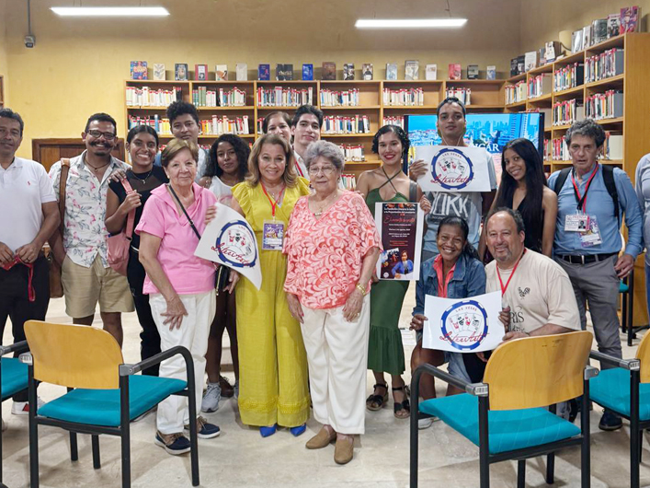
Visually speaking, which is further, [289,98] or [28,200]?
[289,98]

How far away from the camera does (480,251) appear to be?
3497 mm

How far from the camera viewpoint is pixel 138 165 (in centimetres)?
344

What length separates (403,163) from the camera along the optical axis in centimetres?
380

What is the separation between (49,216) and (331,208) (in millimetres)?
1701

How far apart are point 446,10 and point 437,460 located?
27.4 feet

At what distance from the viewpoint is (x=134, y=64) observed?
9303 mm

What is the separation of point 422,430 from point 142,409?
5.26 feet

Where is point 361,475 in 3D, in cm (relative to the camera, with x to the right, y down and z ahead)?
(17, 106, 279)

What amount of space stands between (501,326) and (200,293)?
1417mm

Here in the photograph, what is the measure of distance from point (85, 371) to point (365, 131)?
7.62 metres

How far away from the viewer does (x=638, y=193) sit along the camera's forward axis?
3.56m

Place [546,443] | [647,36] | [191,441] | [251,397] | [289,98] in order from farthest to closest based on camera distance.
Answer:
1. [289,98]
2. [647,36]
3. [251,397]
4. [191,441]
5. [546,443]

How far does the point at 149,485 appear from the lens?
270cm

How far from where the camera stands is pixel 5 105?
31.0 feet

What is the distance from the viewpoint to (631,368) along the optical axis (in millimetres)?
2287

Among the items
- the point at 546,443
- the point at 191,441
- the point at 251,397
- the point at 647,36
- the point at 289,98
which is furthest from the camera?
the point at 289,98

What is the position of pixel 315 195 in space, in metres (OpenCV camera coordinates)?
(-0.05, -0.24, 2.99)

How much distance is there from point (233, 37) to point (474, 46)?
386cm

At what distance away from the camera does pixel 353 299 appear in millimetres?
2843

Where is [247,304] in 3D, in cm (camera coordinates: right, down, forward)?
(-40, 31, 315)

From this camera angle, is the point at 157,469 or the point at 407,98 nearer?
the point at 157,469

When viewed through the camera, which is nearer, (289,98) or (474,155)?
(474,155)
